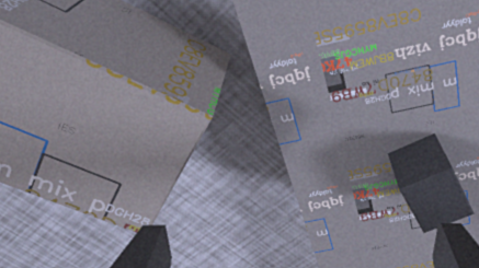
- what's the in-plane offset to the book from the tool tip's line
In centimetres, please. Answer in JSON. Use signs: + is left and up.
- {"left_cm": -5.7, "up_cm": 2.6}
- what's the in-plane offset to the box at column 70, row 88 from the tool tip's line
In centimetres, please. Answer in JSON. Positive means left and up.
- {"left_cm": 6.9, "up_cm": 3.0}
- what's the in-plane offset to the point at column 430, row 113 from the tool tip's line
In centimetres, please. Answer in JSON. Count left and up as positive.
- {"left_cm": -4.8, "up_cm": 0.7}
- Sideways, where's the block at column 429, row 184 compared to the fingertips, in centimetres? Answer in JSON. Count left as positive.
- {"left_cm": -4.4}
- remaining end effector advance to the block at column 429, row 184, in centimetres? Answer in JSON.
- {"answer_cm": 3.4}
- How far must you still advance to be level with the book, in centimetres? Answer in JSON.
- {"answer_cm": 5.7}
